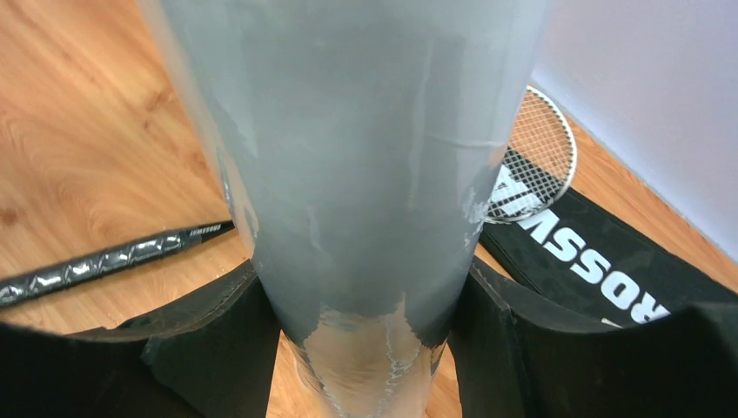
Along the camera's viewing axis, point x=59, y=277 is 0.302 m out.
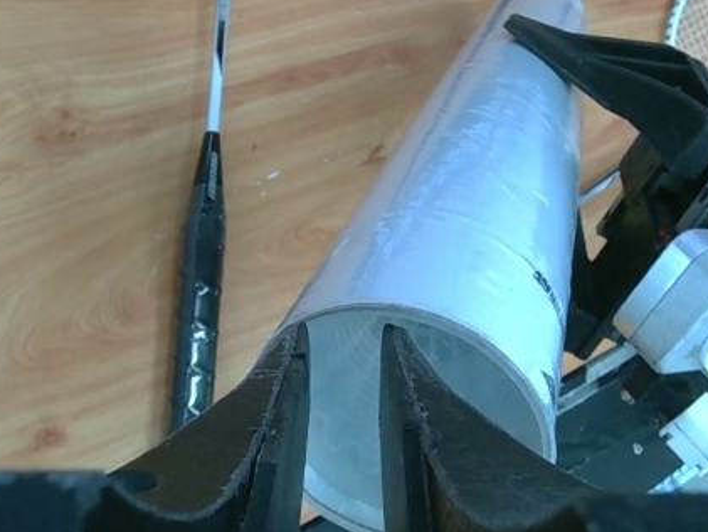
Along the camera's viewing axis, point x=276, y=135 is 0.457 m out.
